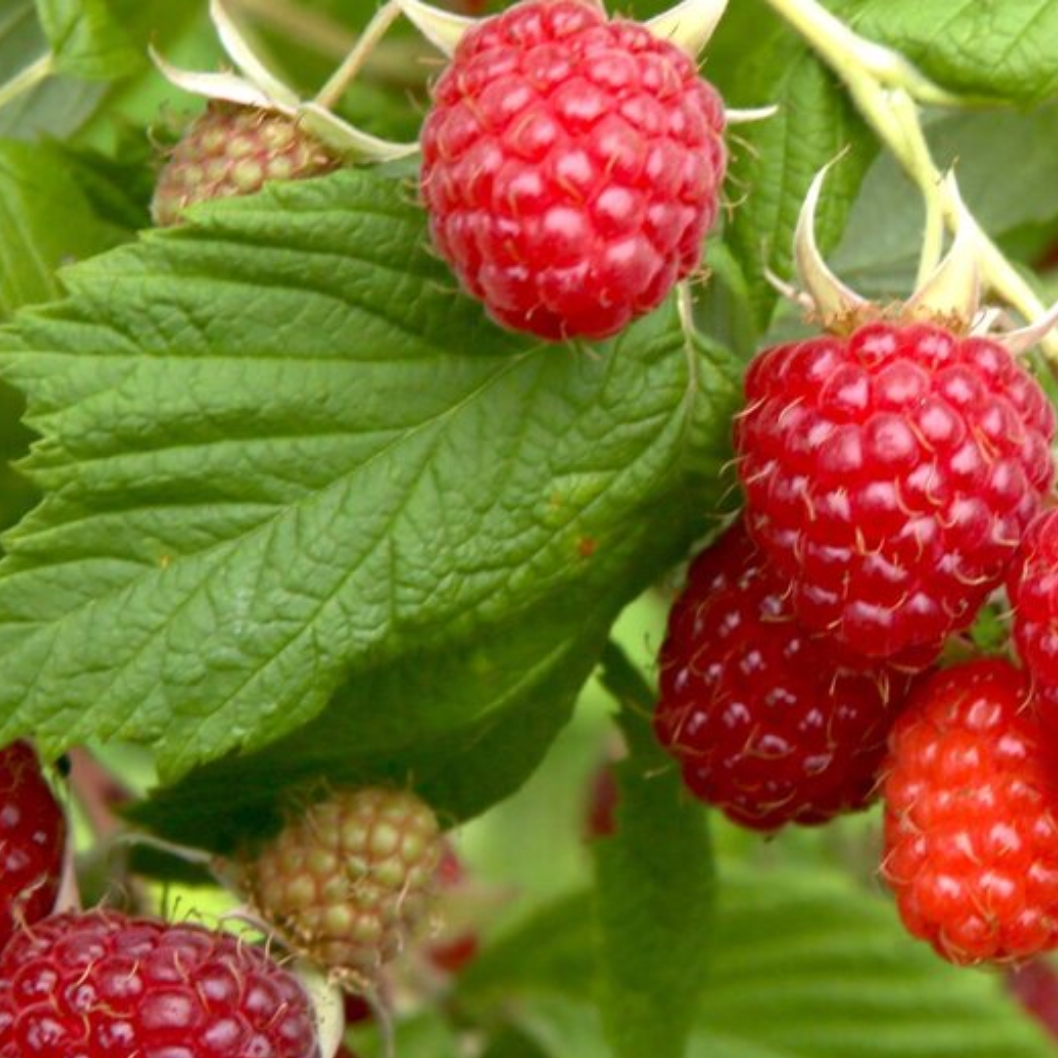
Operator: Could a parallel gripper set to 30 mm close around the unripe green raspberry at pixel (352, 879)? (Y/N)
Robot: Y
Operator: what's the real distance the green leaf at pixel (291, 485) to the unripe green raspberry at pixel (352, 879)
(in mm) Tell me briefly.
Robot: 26 mm or so.
